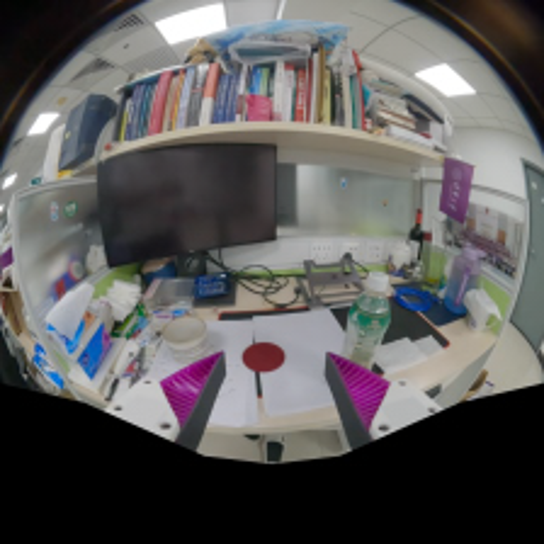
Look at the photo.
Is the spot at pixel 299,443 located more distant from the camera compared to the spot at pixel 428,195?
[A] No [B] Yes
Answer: B
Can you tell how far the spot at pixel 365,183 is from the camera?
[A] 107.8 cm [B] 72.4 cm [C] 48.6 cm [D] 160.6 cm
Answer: B
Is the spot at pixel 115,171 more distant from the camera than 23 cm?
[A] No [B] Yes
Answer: B
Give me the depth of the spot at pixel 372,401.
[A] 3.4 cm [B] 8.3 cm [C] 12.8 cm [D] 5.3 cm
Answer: B
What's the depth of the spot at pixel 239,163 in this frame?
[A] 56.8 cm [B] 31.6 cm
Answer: A
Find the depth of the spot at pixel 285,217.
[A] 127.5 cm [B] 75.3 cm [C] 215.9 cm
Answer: B
